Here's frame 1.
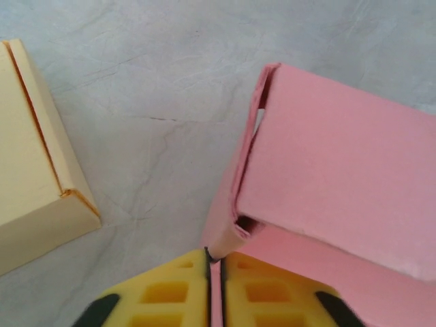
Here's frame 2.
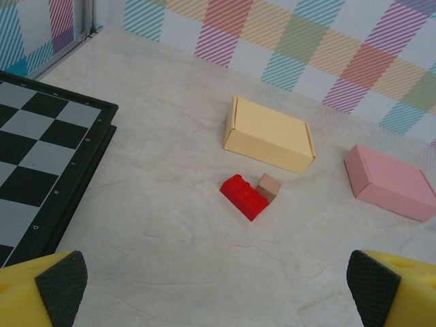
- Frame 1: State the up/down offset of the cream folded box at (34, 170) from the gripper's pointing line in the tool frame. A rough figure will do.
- That's 2 cm up, gripper frame.
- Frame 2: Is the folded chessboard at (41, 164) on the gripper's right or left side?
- Left, as far as I can tell.
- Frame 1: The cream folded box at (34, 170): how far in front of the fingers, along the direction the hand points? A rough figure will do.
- Looks like 3 cm.
